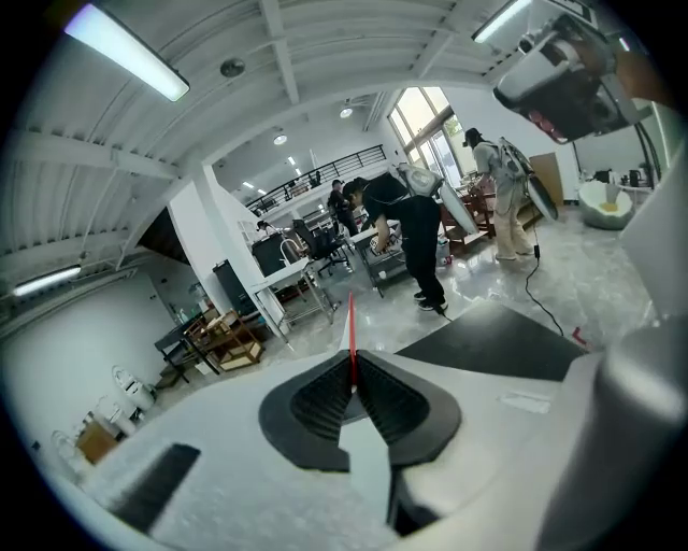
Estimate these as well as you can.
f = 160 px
**Is the camera more than 6 ft away from the point at x=350, y=281?**
yes

**Is the camera more than 15 ft away from the point at x=367, y=293?**
no

**Is the camera more than 3 ft away from the point at x=295, y=328?**
yes

